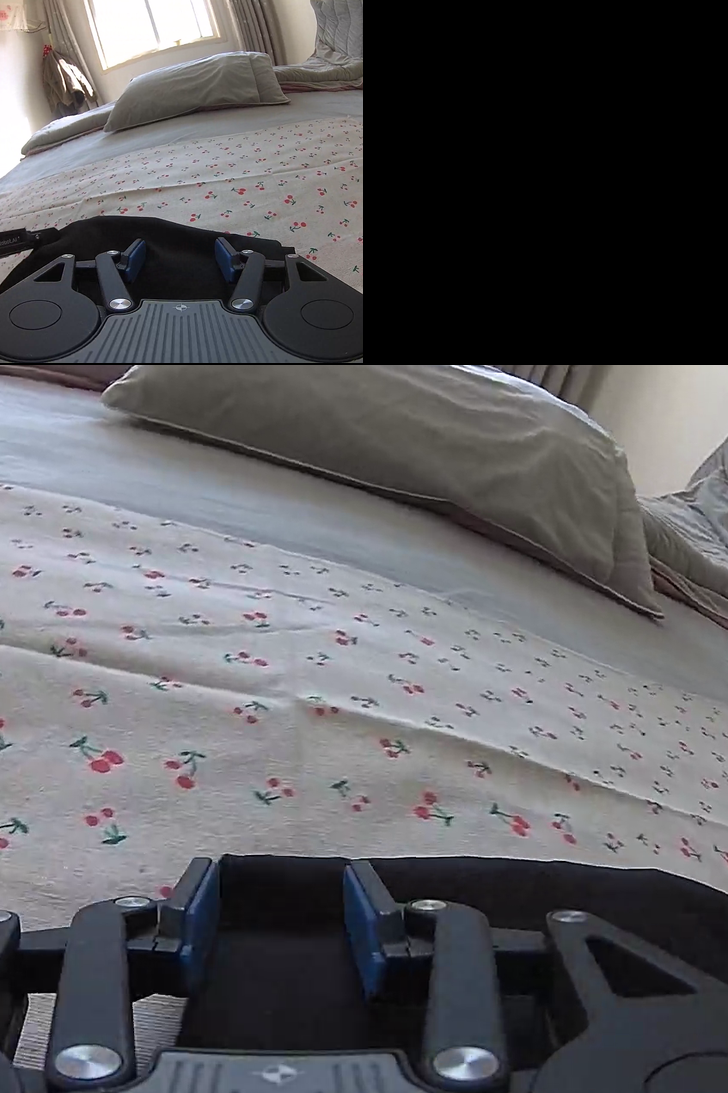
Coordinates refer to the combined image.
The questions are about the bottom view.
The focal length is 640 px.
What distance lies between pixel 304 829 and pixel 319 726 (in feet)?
0.200

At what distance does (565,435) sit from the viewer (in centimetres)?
70.9

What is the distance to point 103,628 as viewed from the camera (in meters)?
0.261

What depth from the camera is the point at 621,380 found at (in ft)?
6.596

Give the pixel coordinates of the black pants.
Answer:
[601,899]

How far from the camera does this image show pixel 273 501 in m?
0.517

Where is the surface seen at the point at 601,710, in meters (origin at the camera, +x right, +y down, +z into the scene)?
(0.165, -0.012, 0.423)

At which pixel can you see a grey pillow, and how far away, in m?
(386, 401), 0.648 m

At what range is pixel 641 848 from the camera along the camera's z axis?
29.3 cm

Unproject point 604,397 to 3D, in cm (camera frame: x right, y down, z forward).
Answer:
(96.5, -125.8, 210.5)

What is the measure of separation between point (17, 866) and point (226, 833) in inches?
2.66

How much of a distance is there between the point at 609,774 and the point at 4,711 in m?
0.304

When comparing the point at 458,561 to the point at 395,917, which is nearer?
the point at 395,917

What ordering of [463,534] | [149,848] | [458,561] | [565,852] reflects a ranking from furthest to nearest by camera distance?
[463,534], [458,561], [565,852], [149,848]

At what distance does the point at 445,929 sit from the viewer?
0.098 m

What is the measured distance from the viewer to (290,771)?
0.236 meters

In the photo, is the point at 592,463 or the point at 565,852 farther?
the point at 592,463

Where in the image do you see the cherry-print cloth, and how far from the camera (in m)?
[42, 675], 0.222 m

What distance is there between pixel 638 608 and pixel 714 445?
1.299 meters

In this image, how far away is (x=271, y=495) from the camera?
53.3 centimetres
